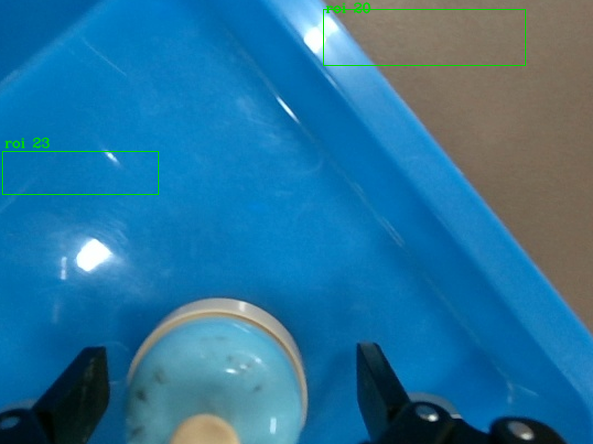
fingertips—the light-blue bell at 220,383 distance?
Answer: roughly 3.8 centimetres
